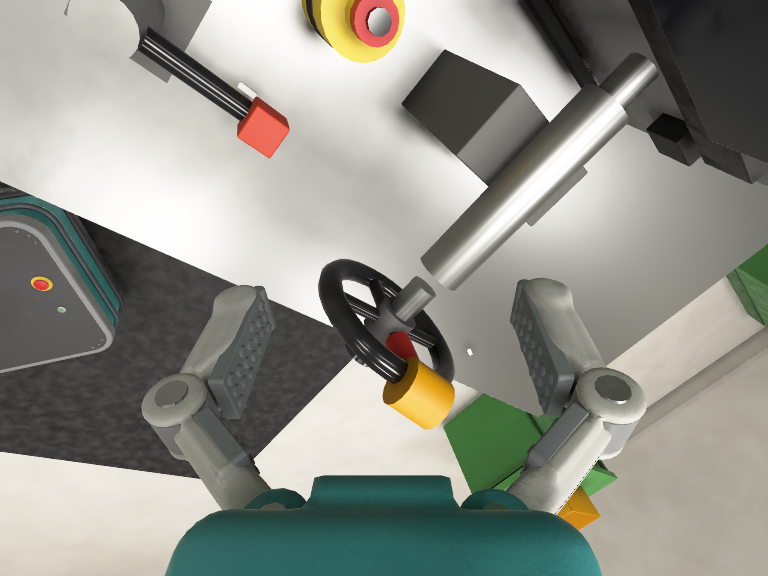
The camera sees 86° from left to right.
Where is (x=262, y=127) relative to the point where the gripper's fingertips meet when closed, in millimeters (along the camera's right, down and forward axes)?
(-112, -149, 253)

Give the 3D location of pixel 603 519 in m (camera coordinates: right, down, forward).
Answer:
(1.768, 1.865, 3.317)

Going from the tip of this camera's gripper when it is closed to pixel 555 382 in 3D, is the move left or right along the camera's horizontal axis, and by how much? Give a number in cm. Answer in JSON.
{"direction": "right", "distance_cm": 3.5}

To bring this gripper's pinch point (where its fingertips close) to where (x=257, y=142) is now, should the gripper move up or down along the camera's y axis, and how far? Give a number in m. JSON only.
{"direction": "up", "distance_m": 0.138}

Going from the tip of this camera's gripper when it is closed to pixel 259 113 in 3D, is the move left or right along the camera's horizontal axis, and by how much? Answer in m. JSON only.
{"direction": "left", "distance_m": 0.112}

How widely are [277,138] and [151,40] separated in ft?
0.39

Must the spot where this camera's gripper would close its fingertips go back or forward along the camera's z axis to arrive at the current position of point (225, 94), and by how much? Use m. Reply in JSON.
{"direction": "forward", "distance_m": 0.248}

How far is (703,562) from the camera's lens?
280.5cm

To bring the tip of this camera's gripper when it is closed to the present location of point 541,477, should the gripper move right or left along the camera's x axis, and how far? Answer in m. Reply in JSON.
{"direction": "right", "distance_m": 0.026}

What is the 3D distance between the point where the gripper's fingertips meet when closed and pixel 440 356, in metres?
0.38

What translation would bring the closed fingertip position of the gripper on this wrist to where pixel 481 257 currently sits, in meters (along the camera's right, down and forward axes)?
(0.096, -0.034, 0.293)

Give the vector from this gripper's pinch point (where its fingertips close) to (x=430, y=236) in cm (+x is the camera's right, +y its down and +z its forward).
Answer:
(7.3, -8.7, 54.4)

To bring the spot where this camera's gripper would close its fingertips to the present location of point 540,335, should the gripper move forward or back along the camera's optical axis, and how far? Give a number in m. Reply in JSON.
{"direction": "back", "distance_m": 0.023}

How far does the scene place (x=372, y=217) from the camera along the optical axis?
0.61m

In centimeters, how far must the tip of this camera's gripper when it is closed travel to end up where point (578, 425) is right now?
5.9

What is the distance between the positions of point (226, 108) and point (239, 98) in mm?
15

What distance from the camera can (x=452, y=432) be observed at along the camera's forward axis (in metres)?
2.61

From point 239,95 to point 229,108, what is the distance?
1.5 cm

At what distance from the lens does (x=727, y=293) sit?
263.6 cm

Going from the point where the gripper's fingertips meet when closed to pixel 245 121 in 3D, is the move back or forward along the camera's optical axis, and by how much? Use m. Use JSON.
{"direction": "forward", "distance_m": 0.251}
